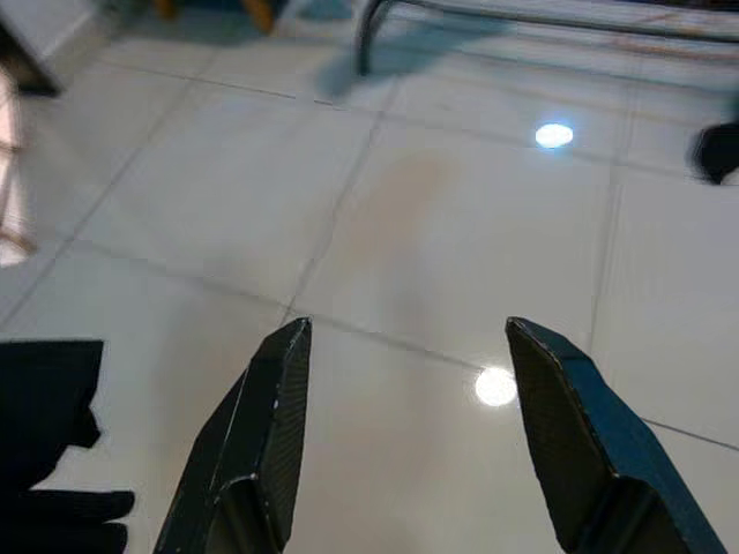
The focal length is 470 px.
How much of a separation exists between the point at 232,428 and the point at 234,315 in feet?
2.799

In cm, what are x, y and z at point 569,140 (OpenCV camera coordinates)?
(44.7, -28.5, 103.1)

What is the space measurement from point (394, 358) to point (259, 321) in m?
0.265

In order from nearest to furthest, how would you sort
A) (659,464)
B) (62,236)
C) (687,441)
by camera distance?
(659,464) < (687,441) < (62,236)

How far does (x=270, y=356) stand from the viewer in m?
0.088

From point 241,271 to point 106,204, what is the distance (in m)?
0.391

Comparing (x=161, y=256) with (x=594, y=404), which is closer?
(x=594, y=404)

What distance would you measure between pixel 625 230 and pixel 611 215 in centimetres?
4.0

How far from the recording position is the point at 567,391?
78mm

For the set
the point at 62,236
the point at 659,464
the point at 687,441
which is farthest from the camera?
the point at 62,236

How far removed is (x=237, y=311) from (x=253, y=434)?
33.84 inches

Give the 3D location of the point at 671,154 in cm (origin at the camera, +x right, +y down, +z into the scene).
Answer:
(64.5, -24.4, 98.5)

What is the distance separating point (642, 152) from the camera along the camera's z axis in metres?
0.995

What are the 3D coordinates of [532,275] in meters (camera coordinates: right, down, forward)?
(0.311, 0.012, 0.881)

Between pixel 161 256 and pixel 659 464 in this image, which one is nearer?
pixel 659 464

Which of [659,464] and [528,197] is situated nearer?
[659,464]

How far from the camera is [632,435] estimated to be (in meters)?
0.070

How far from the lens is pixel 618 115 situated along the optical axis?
3.463 feet

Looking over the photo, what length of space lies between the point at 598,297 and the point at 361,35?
80.3 centimetres

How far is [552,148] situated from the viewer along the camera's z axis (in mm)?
1024

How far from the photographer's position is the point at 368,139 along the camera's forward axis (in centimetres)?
109.4

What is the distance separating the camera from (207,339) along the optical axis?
871 millimetres

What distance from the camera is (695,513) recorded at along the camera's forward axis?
0.061m
